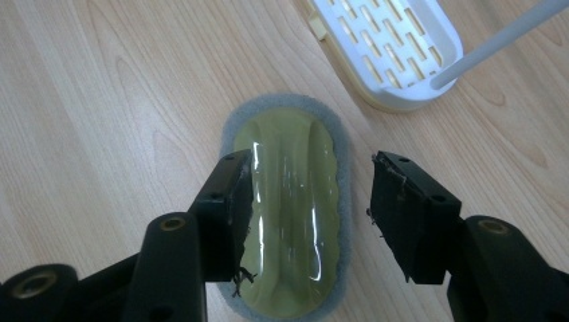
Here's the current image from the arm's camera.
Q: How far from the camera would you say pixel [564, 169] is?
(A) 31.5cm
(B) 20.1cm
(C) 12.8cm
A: B
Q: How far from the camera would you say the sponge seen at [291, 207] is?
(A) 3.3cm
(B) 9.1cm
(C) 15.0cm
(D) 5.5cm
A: C
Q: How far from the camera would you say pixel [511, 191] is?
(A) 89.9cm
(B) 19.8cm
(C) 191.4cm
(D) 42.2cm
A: B
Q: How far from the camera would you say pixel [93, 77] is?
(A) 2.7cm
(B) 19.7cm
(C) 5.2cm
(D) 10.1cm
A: B
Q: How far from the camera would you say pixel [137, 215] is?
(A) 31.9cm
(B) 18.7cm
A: B
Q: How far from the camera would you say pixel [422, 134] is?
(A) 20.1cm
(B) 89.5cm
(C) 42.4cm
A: A
